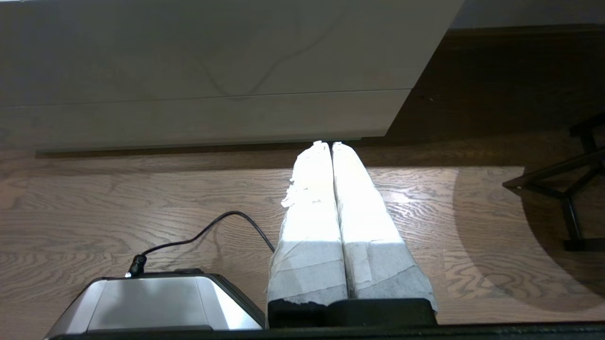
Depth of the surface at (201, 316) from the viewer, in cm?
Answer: 57.5 centimetres
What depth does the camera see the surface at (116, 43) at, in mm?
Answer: 479 millimetres
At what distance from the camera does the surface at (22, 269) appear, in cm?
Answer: 86.0 centimetres
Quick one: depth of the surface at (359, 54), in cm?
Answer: 52.2 centimetres
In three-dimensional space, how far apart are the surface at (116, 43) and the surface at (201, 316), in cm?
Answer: 50.0 centimetres
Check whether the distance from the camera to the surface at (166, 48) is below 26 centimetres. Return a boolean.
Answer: False
